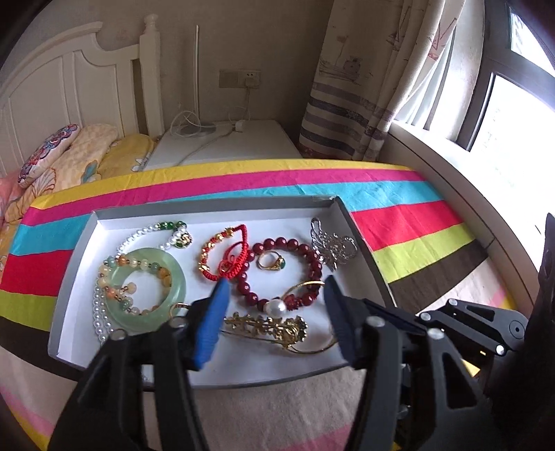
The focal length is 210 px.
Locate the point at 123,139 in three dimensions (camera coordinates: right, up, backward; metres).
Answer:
(-0.659, 0.383, -0.690)

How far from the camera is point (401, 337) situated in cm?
6.5

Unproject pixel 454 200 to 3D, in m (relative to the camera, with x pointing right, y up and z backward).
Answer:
(0.369, 0.058, -0.327)

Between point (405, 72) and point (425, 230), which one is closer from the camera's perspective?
point (425, 230)

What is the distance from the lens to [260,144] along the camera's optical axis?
70.5 cm

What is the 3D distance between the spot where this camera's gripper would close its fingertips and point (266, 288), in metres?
0.053

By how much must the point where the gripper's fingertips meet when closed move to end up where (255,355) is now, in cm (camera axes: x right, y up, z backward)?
(-1.6, -5.9, -0.8)

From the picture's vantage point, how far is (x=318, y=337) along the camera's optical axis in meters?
0.153

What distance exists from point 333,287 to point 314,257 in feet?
0.280

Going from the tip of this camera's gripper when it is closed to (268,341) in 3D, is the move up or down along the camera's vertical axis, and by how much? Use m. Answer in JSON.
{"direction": "down", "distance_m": 0.049}

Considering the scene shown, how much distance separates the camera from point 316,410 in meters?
0.111

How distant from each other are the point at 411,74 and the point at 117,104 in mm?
1063

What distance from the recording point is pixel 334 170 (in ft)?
1.117

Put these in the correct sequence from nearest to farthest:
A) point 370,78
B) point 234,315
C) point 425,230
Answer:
1. point 234,315
2. point 425,230
3. point 370,78

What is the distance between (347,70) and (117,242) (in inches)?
28.99

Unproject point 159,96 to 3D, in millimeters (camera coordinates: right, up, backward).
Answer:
(-492, 554, -677)

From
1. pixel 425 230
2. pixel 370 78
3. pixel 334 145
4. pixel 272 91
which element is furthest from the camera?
pixel 272 91

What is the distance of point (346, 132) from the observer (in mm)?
652

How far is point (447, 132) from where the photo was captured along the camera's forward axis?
1.769 feet

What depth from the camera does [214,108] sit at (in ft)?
2.657

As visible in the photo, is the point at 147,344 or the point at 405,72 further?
the point at 405,72

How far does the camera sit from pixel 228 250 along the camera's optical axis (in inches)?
7.85

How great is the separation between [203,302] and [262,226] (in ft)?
0.470

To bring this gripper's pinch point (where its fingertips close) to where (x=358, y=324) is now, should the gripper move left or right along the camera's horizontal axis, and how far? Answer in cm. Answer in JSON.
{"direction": "right", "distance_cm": 3.5}

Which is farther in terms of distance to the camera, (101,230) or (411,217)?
(411,217)

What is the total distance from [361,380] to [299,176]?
0.274m

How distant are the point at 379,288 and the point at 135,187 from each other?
13.09 inches
